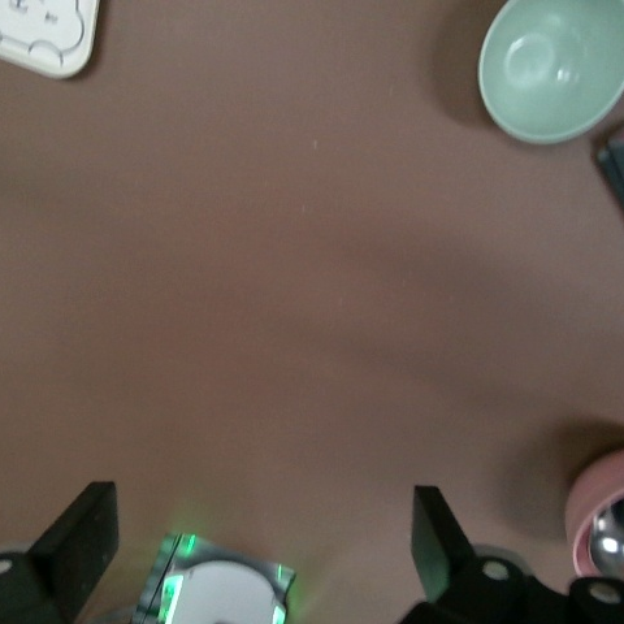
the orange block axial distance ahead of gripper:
Orange block not visible.
